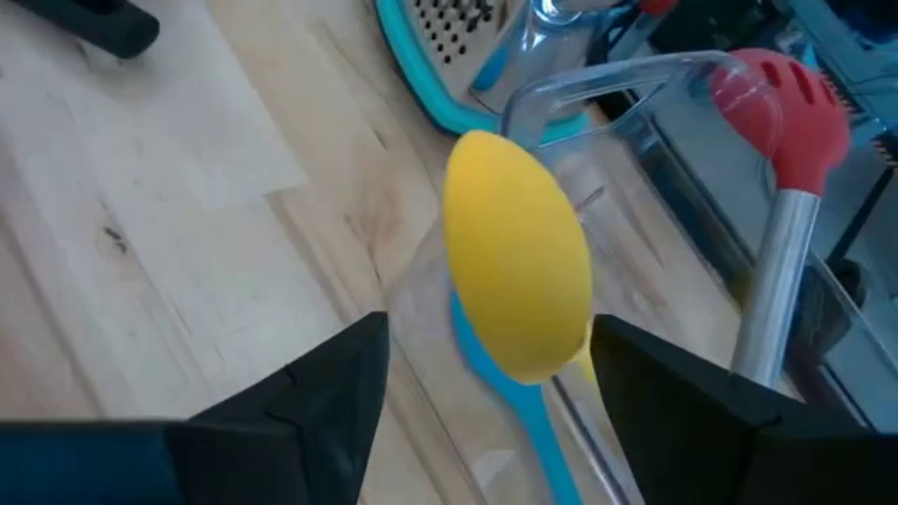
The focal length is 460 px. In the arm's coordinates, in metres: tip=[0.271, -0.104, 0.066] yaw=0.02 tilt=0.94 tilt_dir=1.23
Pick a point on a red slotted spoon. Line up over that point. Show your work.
Red slotted spoon: at (785, 100)
Spot straight below the gripper: (494, 332)
Error right in the picture ≈ 0.145 m
Error up in the picture ≈ 0.124 m
Picture right, in the arm's axes = (cos(yaw), sin(yaw)) = (cos(0.02), sin(0.02)) = (1.000, 0.020)
Picture up, in the arm's axes = (-sin(yaw), cos(yaw)) = (-0.020, 1.000)
Move = error right × picture right + error up × picture up = 0.145 × (1.000, 0.020) + 0.124 × (-0.020, 1.000) = (0.143, 0.127) m
New position = tip + move = (0.271, -0.104) + (0.143, 0.127) = (0.414, 0.023) m
Distance to move = √(0.143² + 0.127²) = 0.191 m
Lined up already (within 0.02 m)? 0.191 ≥ 0.02, so no
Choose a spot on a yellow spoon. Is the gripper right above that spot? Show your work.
Yellow spoon: at (518, 274)
Spot straight below the gripper: (494, 332)
Error right in the picture ≈ -0.012 m (as if seen from straight overhead; perspective puts the point's pixel right of the landing spot)
Error up in the picture ≈ 0.000 m
Picture right, in the arm's axes = (cos(yaw), sin(yaw)) = (cos(0.02), sin(0.02)) = (1.000, 0.020)
Picture up, in the arm's axes = (-sin(yaw), cos(yaw)) = (-0.020, 1.000)
Move = error right × picture right + error up × picture up = -0.012 × (1.000, 0.020) + 0.000 × (-0.020, 1.000) = (-0.012, 0.000) m
New position = tip + move = (0.271, -0.104) + (-0.012, 0.000) = (0.259, -0.104) m
Distance to move = √((-0.012)² + 0.000²) = 0.012 m
Lined up (within 0.02 m)? 0.012 < 0.02, so yes
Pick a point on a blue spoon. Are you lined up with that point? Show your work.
Blue spoon: at (526, 407)
Spot straight below the gripper: (494, 332)
Error right in the picture ≈ 0.066 m
Error up in the picture ≈ 0.001 m
Picture right, in the arm's axes = (cos(yaw), sin(yaw)) = (cos(0.02), sin(0.02)) = (1.000, 0.020)
Picture up, in the arm's axes = (-sin(yaw), cos(yaw)) = (-0.020, 1.000)
Move = error right × picture right + error up × picture up = 0.066 × (1.000, 0.020) + 0.001 × (-0.020, 1.000) = (0.066, 0.002) m
New position = tip + move = (0.271, -0.104) + (0.066, 0.002) = (0.337, -0.102) m
Distance to move = √(0.066² + 0.002²) = 0.066 m
Lined up (within 0.02 m)? 0.066 ≥ 0.02, so no
